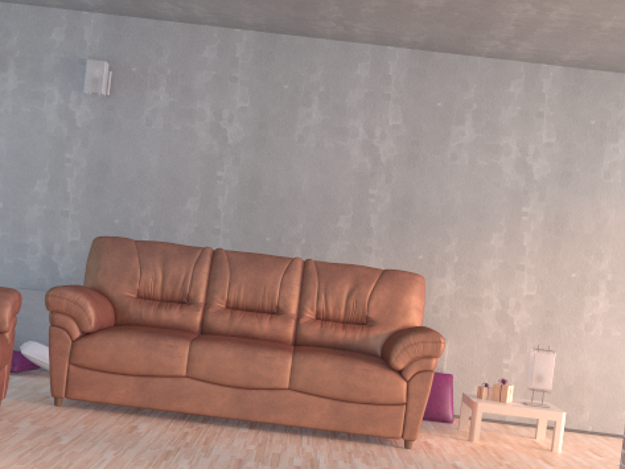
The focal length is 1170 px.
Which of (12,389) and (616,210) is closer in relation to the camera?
(12,389)

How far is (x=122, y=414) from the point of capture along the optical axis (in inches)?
249

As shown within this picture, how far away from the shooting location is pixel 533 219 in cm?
807

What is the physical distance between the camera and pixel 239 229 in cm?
805

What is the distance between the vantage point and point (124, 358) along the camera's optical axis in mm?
6270

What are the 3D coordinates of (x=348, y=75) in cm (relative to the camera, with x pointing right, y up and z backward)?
(24, 108, -809)

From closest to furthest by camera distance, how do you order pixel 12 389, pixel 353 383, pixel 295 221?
pixel 353 383 → pixel 12 389 → pixel 295 221

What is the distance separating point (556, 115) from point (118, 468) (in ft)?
14.7

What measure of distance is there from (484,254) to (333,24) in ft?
6.14

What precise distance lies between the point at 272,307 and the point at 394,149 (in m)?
1.68

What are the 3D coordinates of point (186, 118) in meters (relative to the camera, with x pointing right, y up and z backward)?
(-0.86, 0.79, -8.07)

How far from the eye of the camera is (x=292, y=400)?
6290 millimetres

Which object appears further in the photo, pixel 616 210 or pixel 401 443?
pixel 616 210

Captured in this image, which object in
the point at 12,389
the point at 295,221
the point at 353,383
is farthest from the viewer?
the point at 295,221

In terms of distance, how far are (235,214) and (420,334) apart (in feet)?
7.17

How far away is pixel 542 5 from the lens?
254 inches

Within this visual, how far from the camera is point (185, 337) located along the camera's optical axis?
642 centimetres

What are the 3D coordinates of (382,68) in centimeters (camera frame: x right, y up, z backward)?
(48, 113, -809)

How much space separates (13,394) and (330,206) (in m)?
2.60

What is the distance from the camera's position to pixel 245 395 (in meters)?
6.29

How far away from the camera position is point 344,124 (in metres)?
8.08

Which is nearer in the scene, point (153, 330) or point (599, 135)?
point (153, 330)

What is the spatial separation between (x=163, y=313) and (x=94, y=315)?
0.65 m
